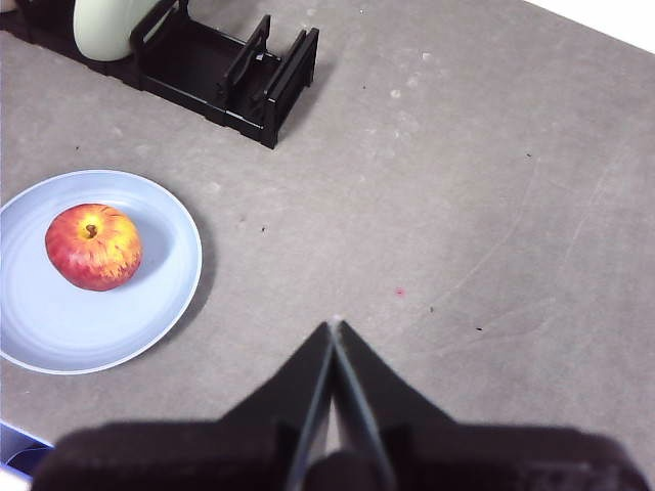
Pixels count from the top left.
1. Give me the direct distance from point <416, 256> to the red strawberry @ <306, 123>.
I'd need a view that shows the red strawberry, and this one doesn't.
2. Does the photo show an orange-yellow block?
No.
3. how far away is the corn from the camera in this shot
I don't see any corn in this image.
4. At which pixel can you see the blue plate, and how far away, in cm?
<61, 327>, 42 centimeters
